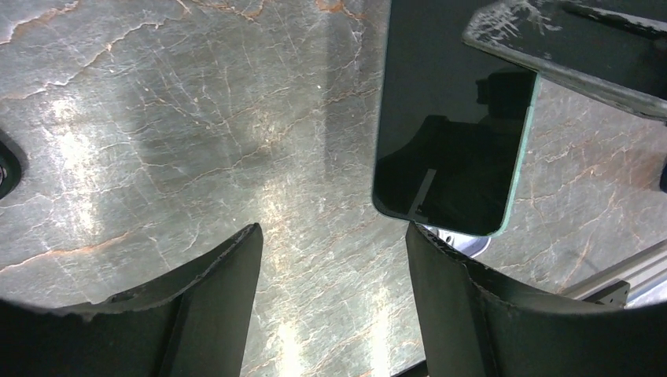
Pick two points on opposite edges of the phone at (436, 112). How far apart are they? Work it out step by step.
Real span ~ 6.9 cm
Edge pixels: (381, 107), (530, 123)
Apparent span = sqrt((530 - 381)**2 + (123 - 107)**2) = 150 px
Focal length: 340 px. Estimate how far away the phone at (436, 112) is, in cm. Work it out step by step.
Depth = focal length * real span / apparent span = 340 * 6.9 / 150 = 15.6 cm
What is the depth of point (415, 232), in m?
0.134
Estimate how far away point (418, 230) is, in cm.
13.3
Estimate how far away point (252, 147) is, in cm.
19.2
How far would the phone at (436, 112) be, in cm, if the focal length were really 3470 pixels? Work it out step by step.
Depth = focal length * real span / apparent span = 3470 * 6.9 / 150 = 159.6 cm
